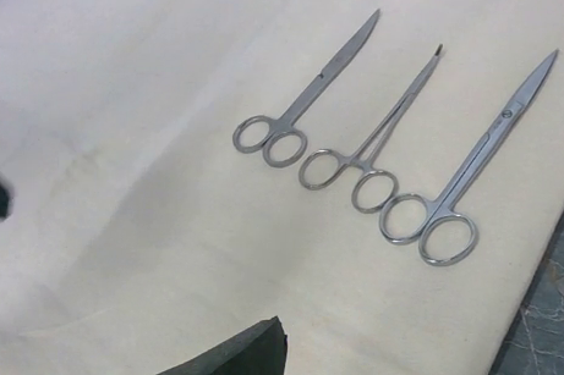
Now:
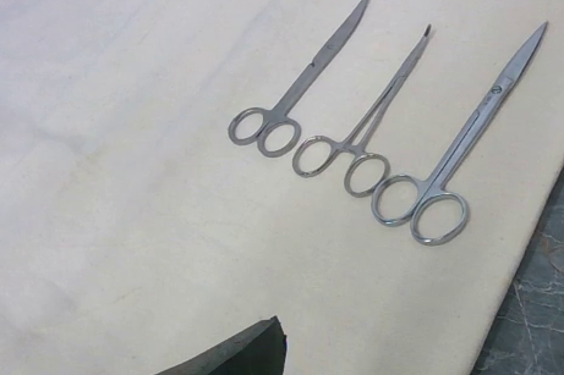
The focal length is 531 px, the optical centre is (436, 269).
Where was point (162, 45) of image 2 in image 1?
[165, 46]
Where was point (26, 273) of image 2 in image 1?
[14, 272]
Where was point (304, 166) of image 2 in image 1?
[310, 179]
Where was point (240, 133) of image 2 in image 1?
[244, 141]
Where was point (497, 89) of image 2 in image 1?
[507, 113]
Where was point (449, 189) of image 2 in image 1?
[458, 211]
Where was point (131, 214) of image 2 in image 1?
[129, 217]
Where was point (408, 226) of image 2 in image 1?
[415, 245]
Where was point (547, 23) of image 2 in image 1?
[558, 51]
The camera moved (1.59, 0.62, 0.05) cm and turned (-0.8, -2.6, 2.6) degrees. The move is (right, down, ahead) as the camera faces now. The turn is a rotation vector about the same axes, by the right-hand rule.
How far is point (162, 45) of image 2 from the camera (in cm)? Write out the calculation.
Match in image 1: (165, 46)
Lens distortion: small
Without the rotation = (165, 46) rotated by (0.8, 2.6, -2.6) degrees = (184, 54)
Parallax in x = 184 - 162 = 22 px
Pixels from centre = 184 - 436 = -252 px
Depth = (focal length * move right - pixels from centre * move ahead) / parallax = (531 * 1.59 - (-252) * 0.05) / 22 = (844.29 - (-12.6)) / 22 = 856.89 / 22 = 38.9 cm
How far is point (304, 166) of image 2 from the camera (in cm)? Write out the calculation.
Match in image 1: (310, 179)
Lens distortion: small
Without the rotation = (310, 179) rotated by (0.8, 2.6, -2.6) degrees = (331, 178)
Parallax in x = 331 - 304 = 27 px
Pixels from centre = 331 - 436 = -105 px
Depth = (focal length * move right - pixels from centre * move ahead) / parallax = (531 * 1.59 - (-105) * 0.05) / 27 = (844.29 - (-5.25)) / 27 = 849.54 / 27 = 31.5 cm
